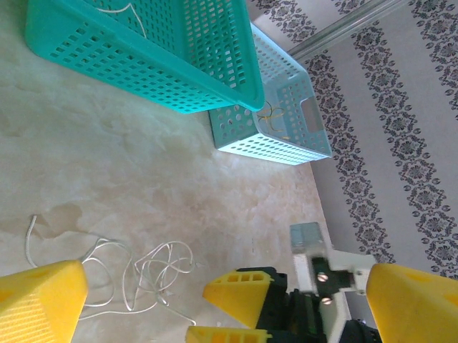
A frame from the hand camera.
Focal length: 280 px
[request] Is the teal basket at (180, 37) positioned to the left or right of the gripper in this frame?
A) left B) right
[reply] A) left
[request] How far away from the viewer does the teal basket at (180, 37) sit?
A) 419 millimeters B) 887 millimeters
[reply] A) 419 millimeters
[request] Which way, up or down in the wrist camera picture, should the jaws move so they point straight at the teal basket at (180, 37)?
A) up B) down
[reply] A) up
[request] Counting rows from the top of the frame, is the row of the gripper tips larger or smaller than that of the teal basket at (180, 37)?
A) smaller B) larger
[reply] B) larger
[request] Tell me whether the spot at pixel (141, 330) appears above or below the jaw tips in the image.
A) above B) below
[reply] B) below
